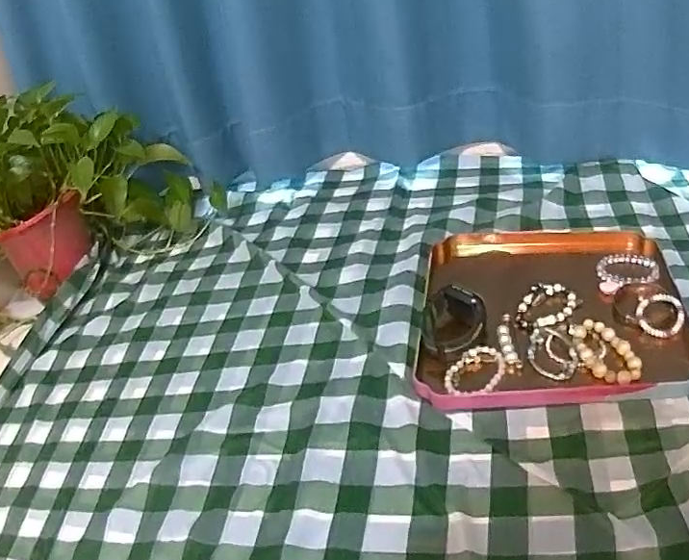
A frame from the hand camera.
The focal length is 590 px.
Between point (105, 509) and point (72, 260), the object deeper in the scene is point (72, 260).
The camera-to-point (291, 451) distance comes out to 47.3 cm.
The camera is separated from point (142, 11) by 75.9 cm.
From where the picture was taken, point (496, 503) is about 38.4 cm away.
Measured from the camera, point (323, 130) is 88.9 cm away.
